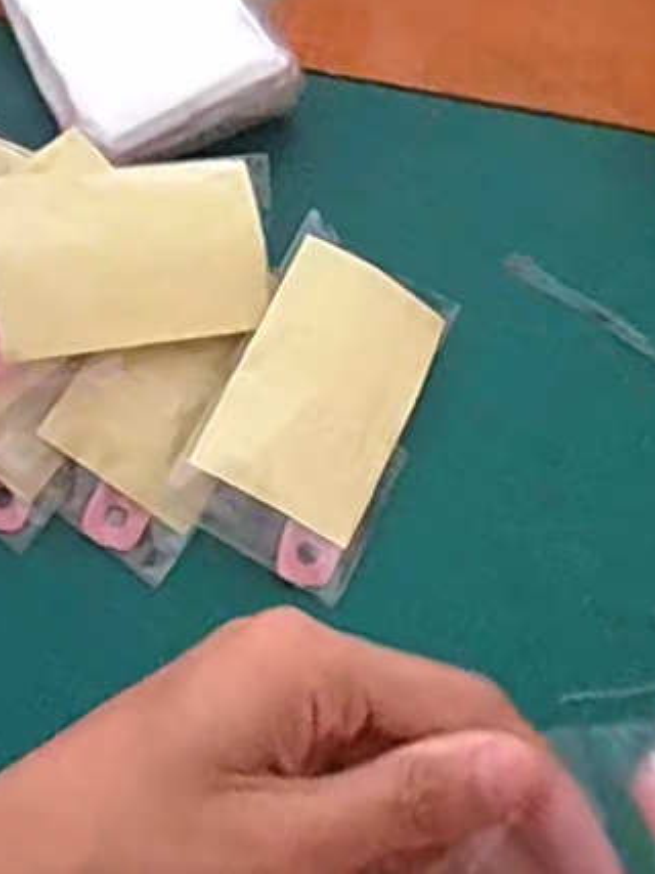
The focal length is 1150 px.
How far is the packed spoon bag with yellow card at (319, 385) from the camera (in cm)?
39.2
